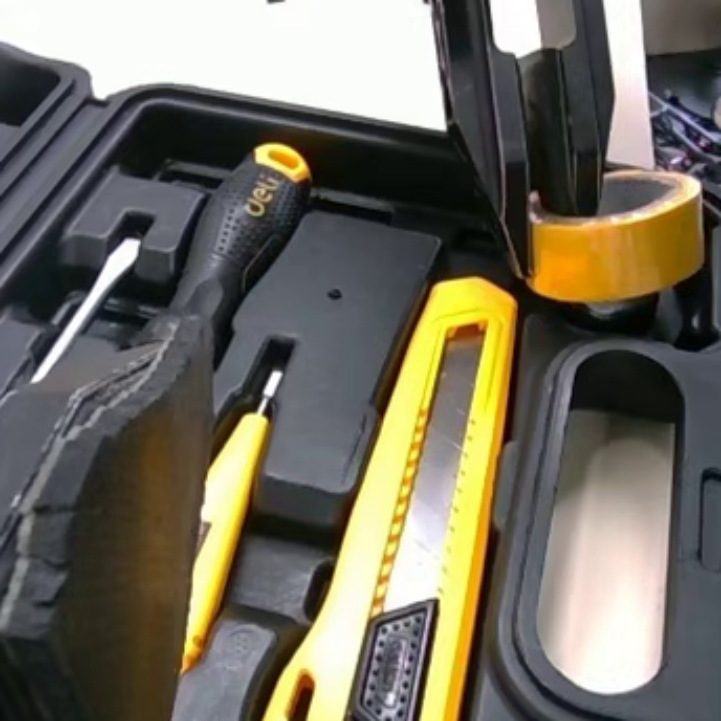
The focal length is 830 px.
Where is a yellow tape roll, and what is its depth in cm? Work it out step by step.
Location: (640, 246)
Opposite edges: (533, 236), (703, 236)
Size in the image = 703 − 533 = 170 px
Real size ≈ 4.2 cm
Depth = focal length × real size ÷ size in the image = 830 × 4.2 ÷ 170 = 20.5 cm
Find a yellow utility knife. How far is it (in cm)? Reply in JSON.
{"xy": [361, 717], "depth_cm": 14.9}
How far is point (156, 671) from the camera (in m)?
0.076
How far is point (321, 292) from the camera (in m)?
0.214
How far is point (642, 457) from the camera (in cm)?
20.8
